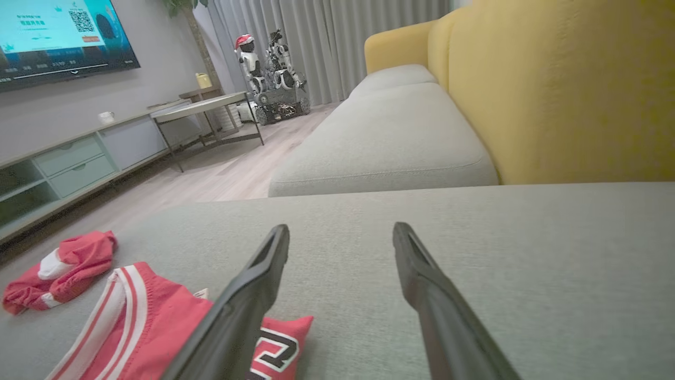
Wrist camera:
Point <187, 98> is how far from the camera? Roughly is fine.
2.7 m
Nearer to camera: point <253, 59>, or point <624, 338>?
point <624, 338>
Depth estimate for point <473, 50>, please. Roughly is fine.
0.8 m
